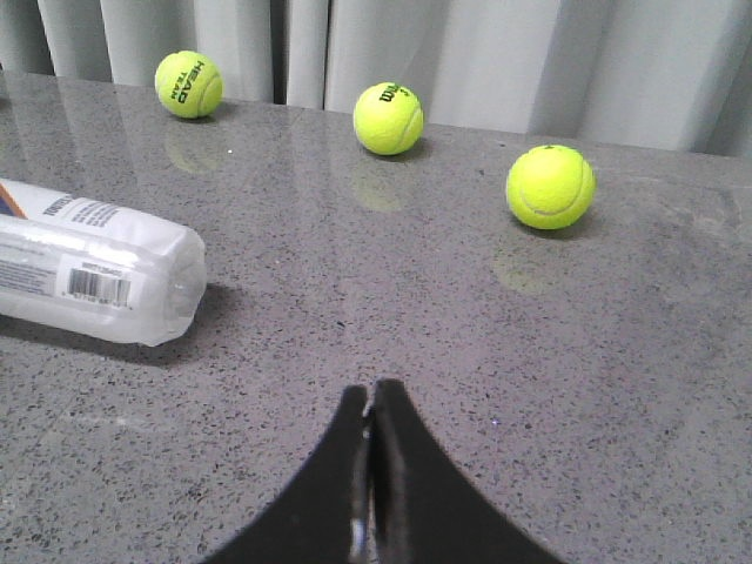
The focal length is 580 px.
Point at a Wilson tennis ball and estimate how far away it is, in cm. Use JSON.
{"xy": [388, 116], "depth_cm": 53.6}
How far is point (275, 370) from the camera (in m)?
0.328
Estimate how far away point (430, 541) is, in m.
0.065
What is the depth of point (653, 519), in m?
0.267
